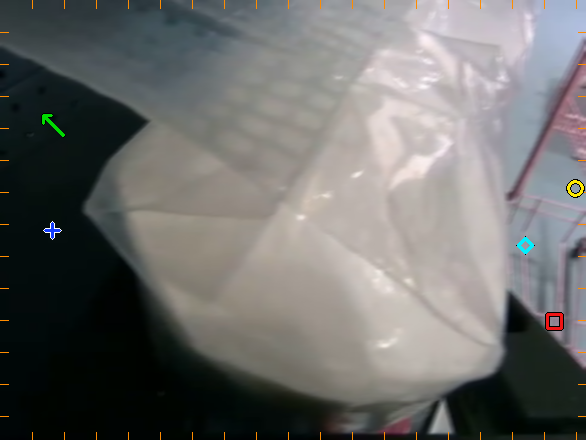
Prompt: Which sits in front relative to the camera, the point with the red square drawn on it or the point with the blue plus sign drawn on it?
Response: The point with the blue plus sign drawn on it.

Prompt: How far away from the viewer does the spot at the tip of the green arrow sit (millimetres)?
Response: 298 mm.

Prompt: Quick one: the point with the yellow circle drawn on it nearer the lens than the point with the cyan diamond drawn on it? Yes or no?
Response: No.

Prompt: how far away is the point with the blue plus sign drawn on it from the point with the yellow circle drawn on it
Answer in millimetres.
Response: 2040 mm.

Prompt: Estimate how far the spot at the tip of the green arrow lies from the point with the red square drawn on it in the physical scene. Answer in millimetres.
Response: 1491 mm.

